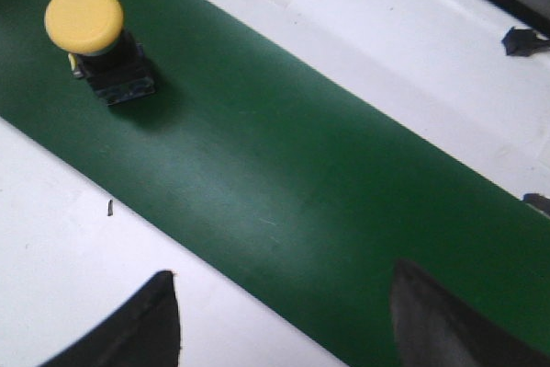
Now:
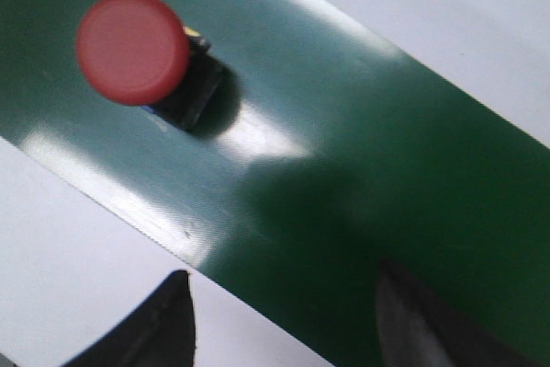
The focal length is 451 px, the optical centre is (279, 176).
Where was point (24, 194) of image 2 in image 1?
[64, 236]
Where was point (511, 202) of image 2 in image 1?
[475, 226]
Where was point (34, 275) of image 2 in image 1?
[65, 309]
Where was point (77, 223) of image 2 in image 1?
[109, 261]
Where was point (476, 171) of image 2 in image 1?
[446, 202]
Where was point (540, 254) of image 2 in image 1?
[500, 266]
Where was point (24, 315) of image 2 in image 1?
[50, 349]
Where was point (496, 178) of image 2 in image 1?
[461, 208]
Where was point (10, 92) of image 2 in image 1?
[86, 138]
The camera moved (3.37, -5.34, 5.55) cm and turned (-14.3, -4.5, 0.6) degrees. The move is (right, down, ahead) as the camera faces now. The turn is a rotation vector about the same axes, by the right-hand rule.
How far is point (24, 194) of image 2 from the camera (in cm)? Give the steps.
Same point in image 1: (64, 236)
Lens distortion: small
With the camera's turn undone = (64, 236) rotated by (14.3, 4.5, -0.6) degrees = (107, 125)
Disparity in x = 107 - 24 = 83 px
Pixels from centre = 107 - 279 = -172 px
Depth = (focal length × move right - pixels from centre × move ahead) / disparity = (451 × 3.37 - (-172) × 5.55) / 83 = (1519.87 - (-954.6)) / 83 = 2474.47 / 83 = 29.8 cm
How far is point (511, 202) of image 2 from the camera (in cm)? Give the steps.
Same point in image 1: (475, 226)
Lens distortion: small
With the camera's turn undone = (475, 226) rotated by (14.3, 4.5, -0.6) degrees = (520, 110)
Disparity in y = 110 - 202 = -92 px
Pixels from centre = 110 - 176 = -66 px
Depth = (focal length × move down - pixels from centre × move ahead) / disparity = (451 × (-5.34) - (-66) × 5.55) / (-92) = (-2408.34 - (-366.3)) / (-92) = -2042.04 / (-92) = 22.2 cm
